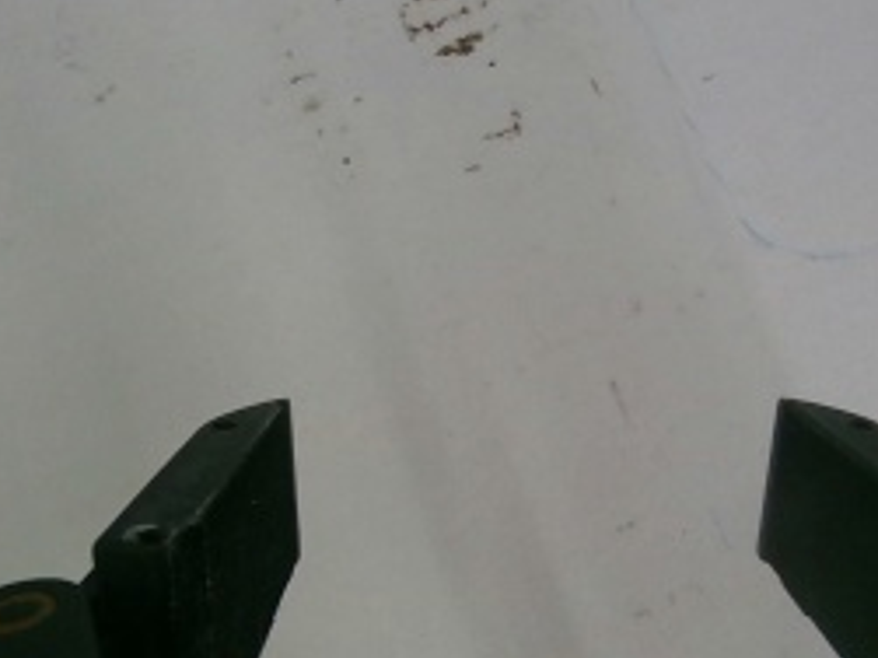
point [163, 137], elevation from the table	0.000 m
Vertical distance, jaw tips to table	0.125 m
